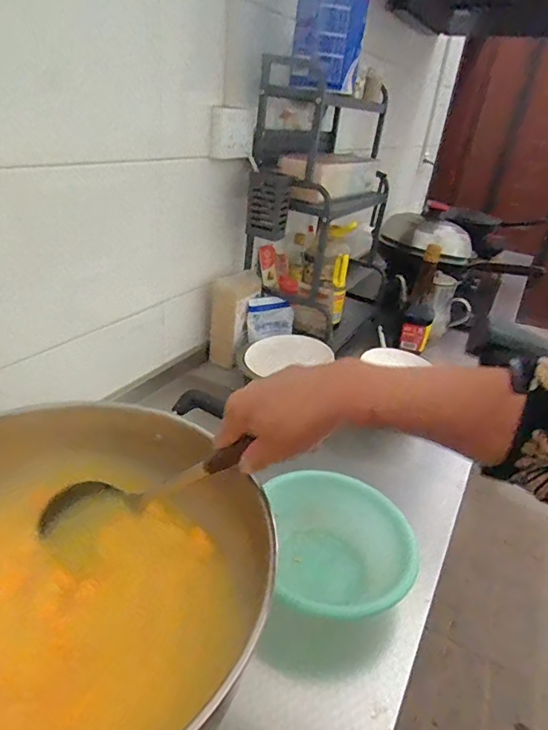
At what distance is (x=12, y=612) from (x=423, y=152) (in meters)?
2.42

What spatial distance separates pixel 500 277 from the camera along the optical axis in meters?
1.50

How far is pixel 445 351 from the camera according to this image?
4.643ft

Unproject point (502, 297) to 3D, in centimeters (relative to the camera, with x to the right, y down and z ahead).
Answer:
(77.7, -22.9, 159.4)

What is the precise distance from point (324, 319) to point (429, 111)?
1.68 m

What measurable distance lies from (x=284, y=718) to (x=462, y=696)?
68.5 cm

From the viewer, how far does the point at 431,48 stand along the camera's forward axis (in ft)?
6.11

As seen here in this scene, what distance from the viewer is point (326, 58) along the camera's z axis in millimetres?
837

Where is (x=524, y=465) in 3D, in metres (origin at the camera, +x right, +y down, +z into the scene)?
(0.170, 0.069, 0.319)

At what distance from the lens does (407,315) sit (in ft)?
3.74

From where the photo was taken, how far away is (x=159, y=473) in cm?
50.2

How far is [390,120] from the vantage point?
6.498 feet

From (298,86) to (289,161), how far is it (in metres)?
0.13

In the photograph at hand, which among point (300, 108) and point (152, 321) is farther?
point (300, 108)

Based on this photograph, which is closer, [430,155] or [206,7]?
[206,7]

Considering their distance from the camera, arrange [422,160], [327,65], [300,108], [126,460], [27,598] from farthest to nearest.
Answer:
[422,160]
[300,108]
[327,65]
[126,460]
[27,598]

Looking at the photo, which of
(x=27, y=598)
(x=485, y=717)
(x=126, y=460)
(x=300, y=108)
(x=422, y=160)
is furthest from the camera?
(x=422, y=160)

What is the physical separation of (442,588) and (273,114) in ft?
4.76

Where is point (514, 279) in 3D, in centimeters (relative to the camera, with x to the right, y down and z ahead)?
(78.0, -27.5, 151.5)

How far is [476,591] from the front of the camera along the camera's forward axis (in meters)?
1.47

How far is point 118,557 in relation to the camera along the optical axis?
0.46 meters

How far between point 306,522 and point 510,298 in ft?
4.22

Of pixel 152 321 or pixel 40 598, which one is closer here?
pixel 40 598
